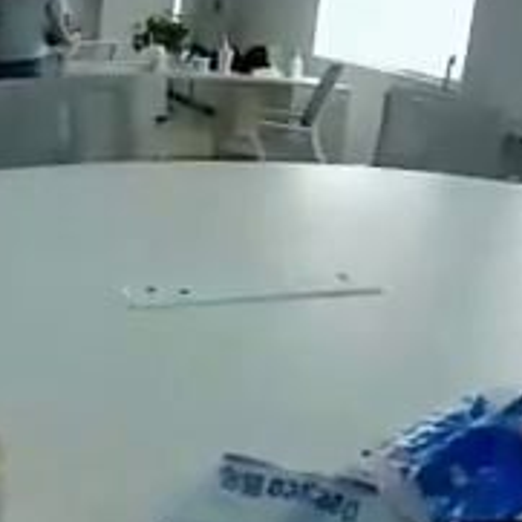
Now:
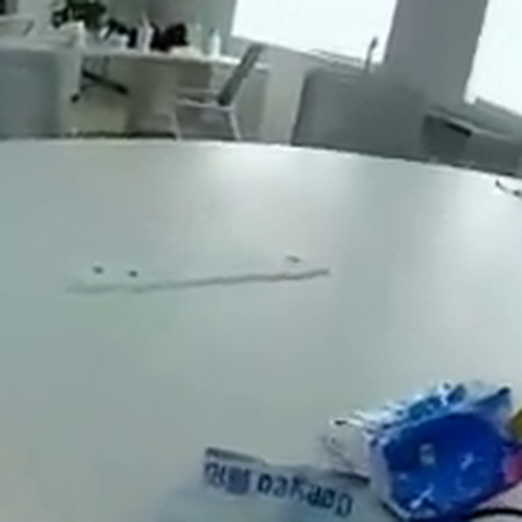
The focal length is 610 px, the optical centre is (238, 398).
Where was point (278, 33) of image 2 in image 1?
[357, 52]
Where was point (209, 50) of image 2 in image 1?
[290, 71]
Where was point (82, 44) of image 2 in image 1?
[164, 67]
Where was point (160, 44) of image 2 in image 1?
[240, 66]
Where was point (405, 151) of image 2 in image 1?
[481, 169]
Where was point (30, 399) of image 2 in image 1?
[70, 405]
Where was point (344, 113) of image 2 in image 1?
[425, 132]
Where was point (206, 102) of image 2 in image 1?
[289, 123]
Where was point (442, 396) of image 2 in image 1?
[466, 410]
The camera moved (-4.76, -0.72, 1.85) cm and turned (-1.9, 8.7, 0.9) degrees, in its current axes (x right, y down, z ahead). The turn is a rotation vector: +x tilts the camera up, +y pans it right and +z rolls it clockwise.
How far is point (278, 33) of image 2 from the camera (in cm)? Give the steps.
In image 1: (357, 52)
Lens distortion: too large to triangulate
Depth ≈ 393.2 cm
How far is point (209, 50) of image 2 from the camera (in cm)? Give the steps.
In image 1: (290, 71)
Lens distortion: too large to triangulate
Depth ≈ 359.7 cm
